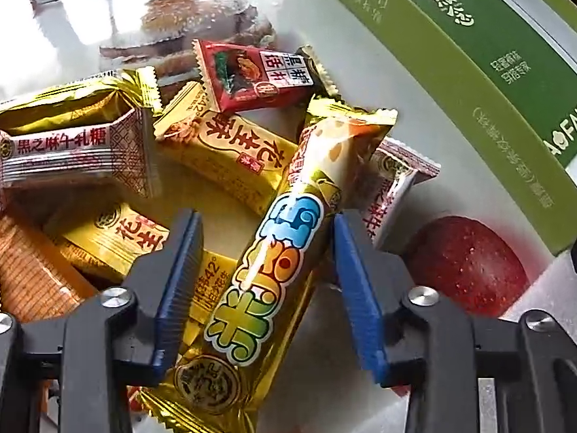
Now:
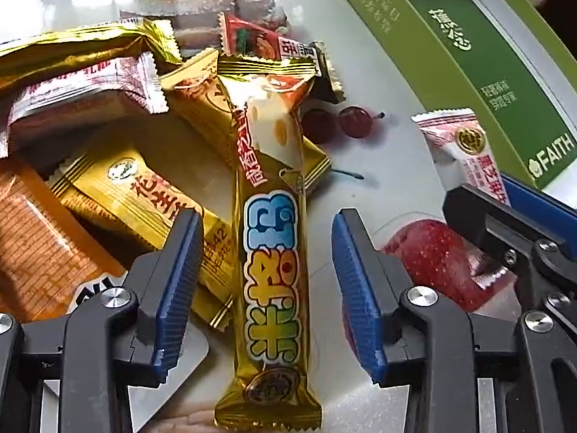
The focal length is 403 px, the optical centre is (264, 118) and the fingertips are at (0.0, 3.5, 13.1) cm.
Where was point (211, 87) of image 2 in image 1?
[202, 127]
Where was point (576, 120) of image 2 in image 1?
out of view
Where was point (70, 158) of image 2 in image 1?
[62, 207]
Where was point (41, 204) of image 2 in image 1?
[41, 252]
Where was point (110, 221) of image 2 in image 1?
[99, 267]
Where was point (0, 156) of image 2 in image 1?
out of view
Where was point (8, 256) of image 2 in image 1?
[13, 306]
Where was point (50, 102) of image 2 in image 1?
[33, 157]
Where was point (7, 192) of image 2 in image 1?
[9, 244]
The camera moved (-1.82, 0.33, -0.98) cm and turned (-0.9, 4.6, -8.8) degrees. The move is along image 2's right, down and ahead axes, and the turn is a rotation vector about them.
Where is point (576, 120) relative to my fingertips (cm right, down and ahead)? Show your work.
Same point in image 1: out of view, so can't triangulate
Depth by eye ~ 24.4 cm
Right of the camera ~ 24.2 cm
Down from the camera ~ 0.1 cm
Offset = (right, down, depth) - fingertips = (24.2, 0.1, 24.4) - (0.0, 3.5, 13.1) = (24.2, -3.4, 11.3) cm
If I closed now, would that point be between the fingertips? no
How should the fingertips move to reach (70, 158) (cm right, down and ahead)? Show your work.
Same point in image 1: (62, 207)
Lens distortion: too large to triangulate
Depth by eye ~ 13.9 cm
Right of the camera ~ -7.3 cm
Down from the camera ~ 1.5 cm
Offset = (right, down, depth) - fingertips = (-7.3, 1.5, 13.9) - (0.0, 3.5, 13.1) = (-7.3, -2.0, 0.8) cm
If I closed now, would that point be between the fingertips? no
